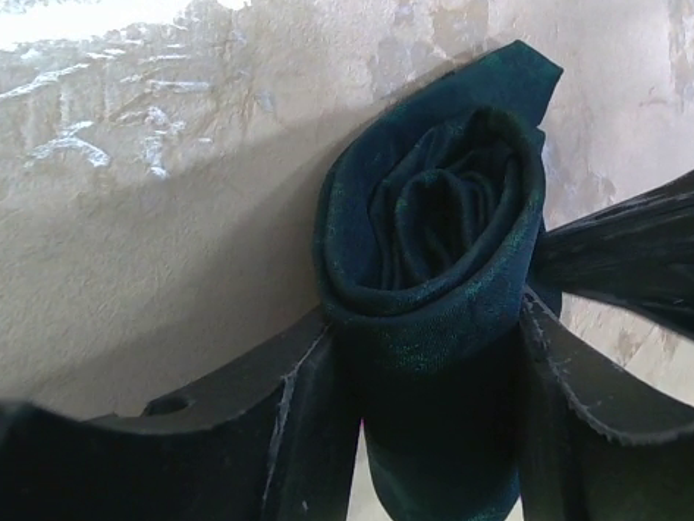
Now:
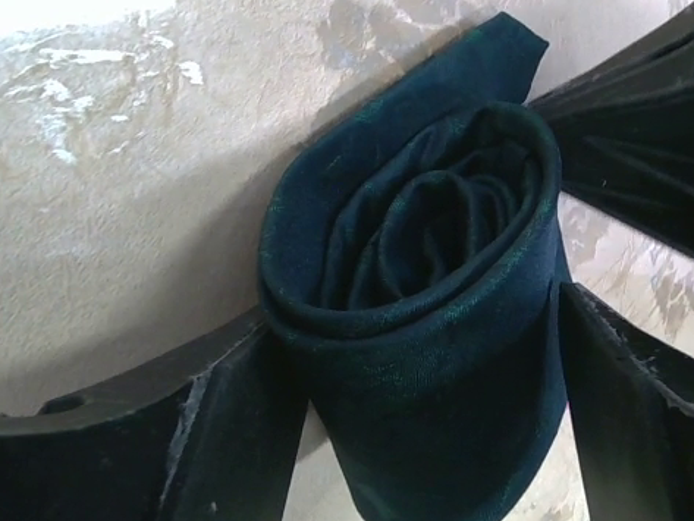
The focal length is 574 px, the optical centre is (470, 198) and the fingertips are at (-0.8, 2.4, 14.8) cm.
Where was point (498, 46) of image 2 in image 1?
[514, 70]
